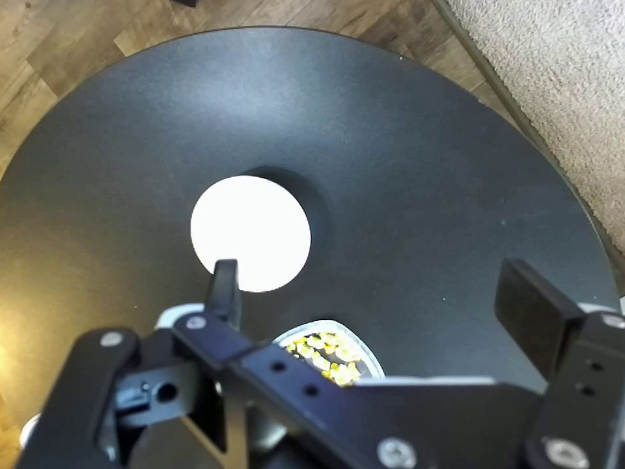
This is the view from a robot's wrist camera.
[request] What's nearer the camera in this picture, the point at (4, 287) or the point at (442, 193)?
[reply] point at (442, 193)
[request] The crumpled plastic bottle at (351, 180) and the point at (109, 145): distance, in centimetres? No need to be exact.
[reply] no crumpled plastic bottle in view
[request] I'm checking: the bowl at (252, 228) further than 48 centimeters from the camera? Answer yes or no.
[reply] yes
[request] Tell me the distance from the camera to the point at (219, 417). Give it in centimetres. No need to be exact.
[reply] 11
